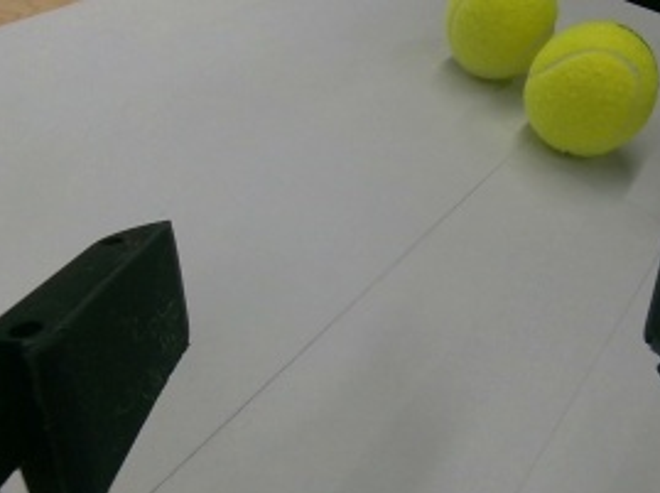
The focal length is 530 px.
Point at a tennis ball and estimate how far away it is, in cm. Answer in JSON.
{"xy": [594, 79], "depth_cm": 25.3}
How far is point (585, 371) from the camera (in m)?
0.21
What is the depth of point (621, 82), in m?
0.25
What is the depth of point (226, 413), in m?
0.19
